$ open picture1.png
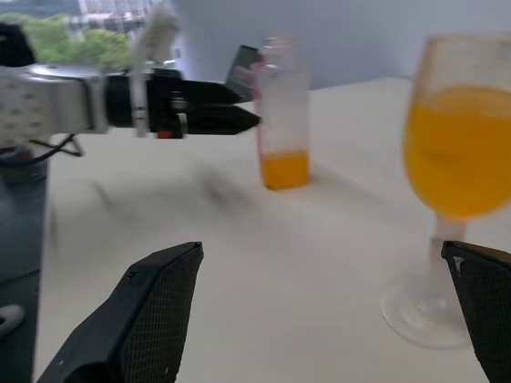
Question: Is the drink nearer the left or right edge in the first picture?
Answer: right

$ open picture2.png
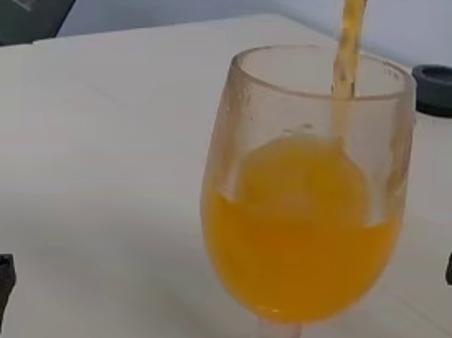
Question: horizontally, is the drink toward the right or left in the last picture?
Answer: right

